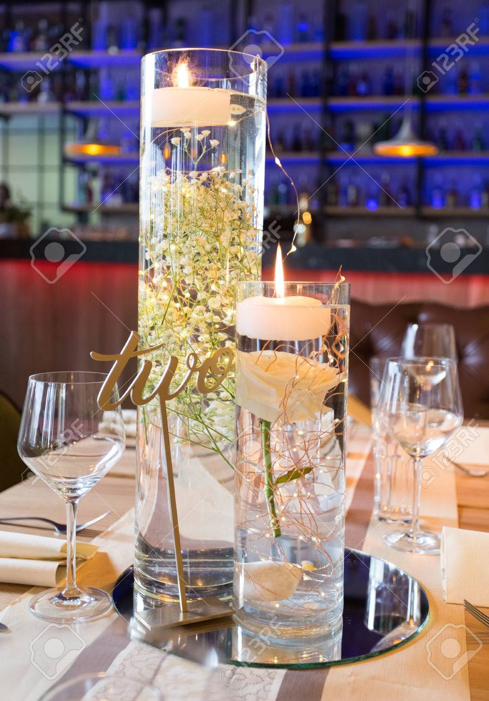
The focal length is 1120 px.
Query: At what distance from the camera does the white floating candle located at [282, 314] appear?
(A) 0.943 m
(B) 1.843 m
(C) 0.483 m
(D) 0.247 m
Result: A
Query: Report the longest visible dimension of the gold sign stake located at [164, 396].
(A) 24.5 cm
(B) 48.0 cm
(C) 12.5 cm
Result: A
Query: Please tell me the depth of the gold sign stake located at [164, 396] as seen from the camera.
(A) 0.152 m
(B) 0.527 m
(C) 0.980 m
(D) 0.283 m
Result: C
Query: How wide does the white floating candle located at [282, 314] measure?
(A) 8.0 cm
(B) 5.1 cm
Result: A
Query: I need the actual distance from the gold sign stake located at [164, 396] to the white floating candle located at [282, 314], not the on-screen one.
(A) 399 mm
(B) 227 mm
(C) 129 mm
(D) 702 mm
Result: C
